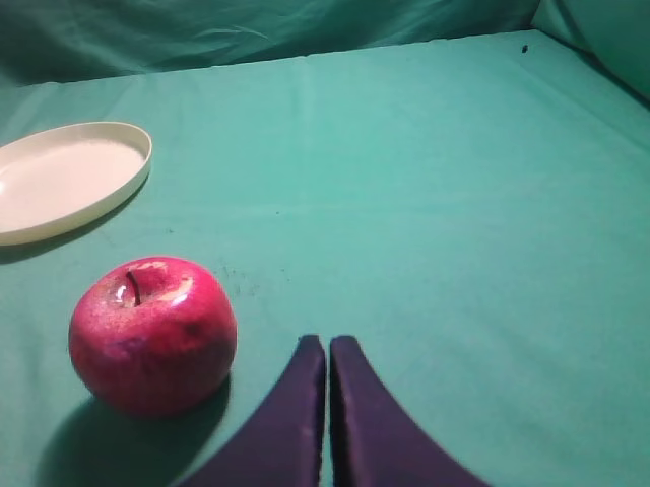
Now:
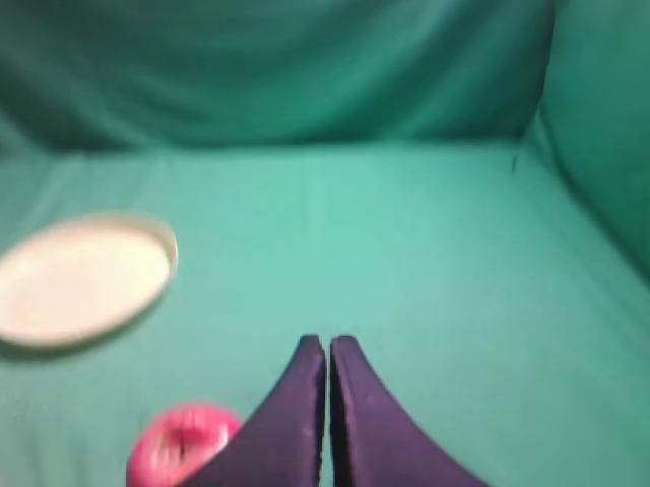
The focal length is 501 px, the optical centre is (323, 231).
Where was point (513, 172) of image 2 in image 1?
[525, 57]
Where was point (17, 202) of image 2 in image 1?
out of view
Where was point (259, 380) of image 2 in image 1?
[242, 256]
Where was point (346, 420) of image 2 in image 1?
on the gripper
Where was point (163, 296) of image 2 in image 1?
[137, 191]
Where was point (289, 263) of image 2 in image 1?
[278, 153]
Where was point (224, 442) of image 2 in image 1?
[188, 282]
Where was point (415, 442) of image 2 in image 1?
on the gripper
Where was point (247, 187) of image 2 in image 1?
[232, 94]
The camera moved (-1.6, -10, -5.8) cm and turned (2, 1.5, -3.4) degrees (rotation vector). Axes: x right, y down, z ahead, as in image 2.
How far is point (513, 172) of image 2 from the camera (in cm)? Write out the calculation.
Same point in image 1: (525, 57)
Lens distortion: small
With the camera's turn undone = (525, 57) rotated by (-2, -1.5, 3.4) degrees = (517, 90)
Shift in y = 90 - 172 = -82 px
Pixels from centre = 90 - 231 = -141 px
Depth = (focal length * move down - pixels from centre * move ahead) / shift = (501 * (-10) - (-141) * (-5.8)) / (-82) = (-5010 - 817.8) / (-82) = -5827.8 / (-82) = 71.1 cm
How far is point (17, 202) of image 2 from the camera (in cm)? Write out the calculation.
Same point in image 1: out of view, so can't triangulate
Depth by eye ~ 71.4 cm
